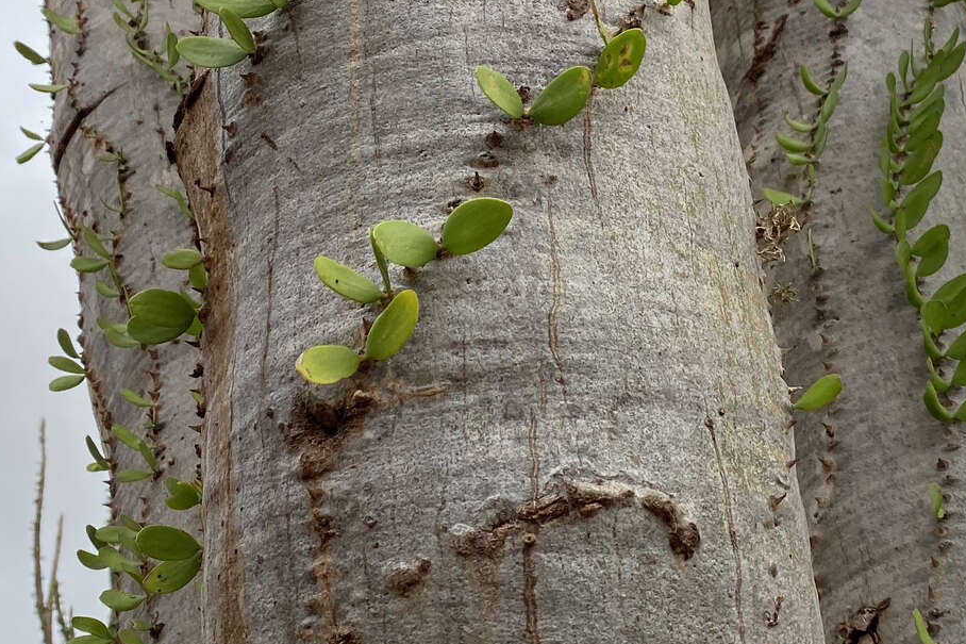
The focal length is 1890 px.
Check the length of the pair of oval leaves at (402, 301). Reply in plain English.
At full length, the pair of oval leaves at (402, 301) measures close to 90 millimeters.

